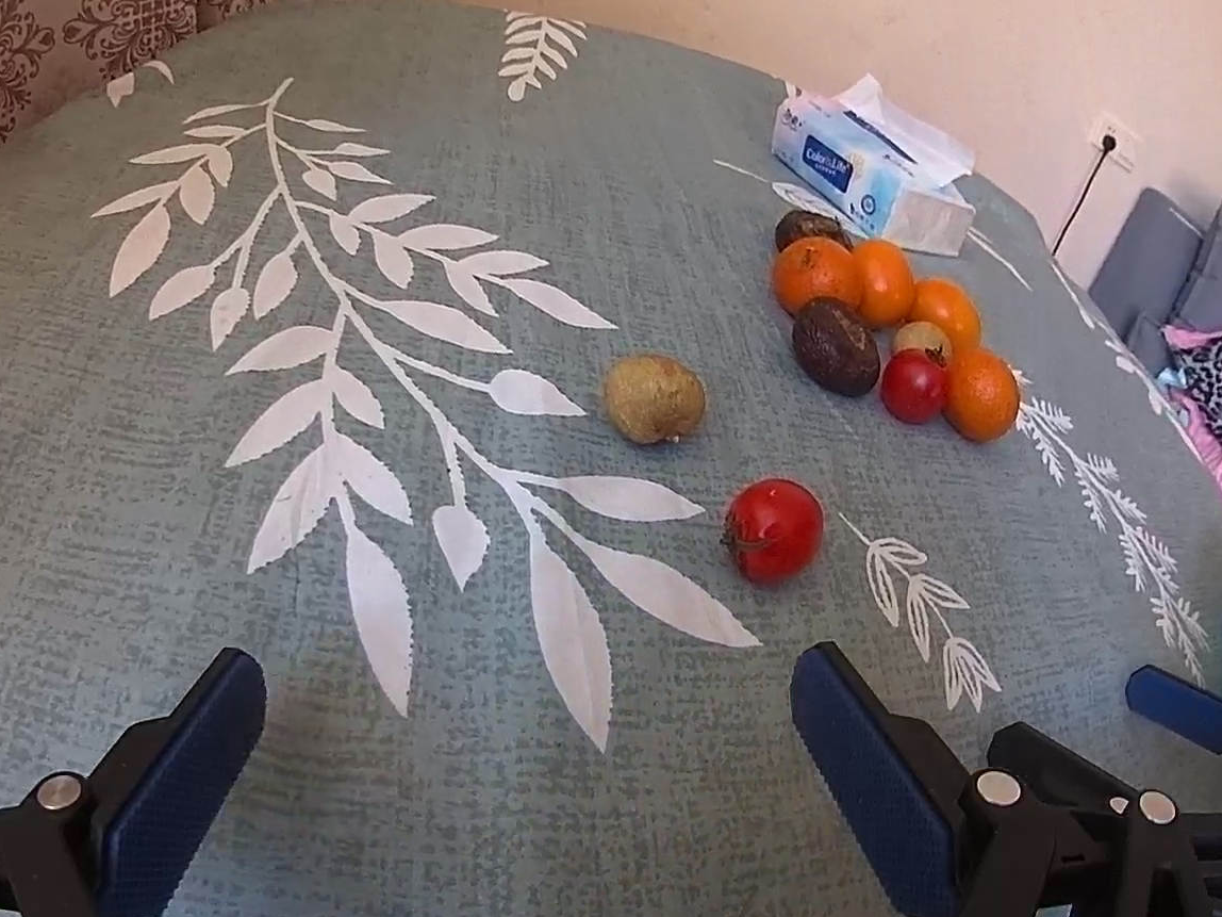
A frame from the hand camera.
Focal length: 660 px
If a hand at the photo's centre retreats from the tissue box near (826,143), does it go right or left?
left

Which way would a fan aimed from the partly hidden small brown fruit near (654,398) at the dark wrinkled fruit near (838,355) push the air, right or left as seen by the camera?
right

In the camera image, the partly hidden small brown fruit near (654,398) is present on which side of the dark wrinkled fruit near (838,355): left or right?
left

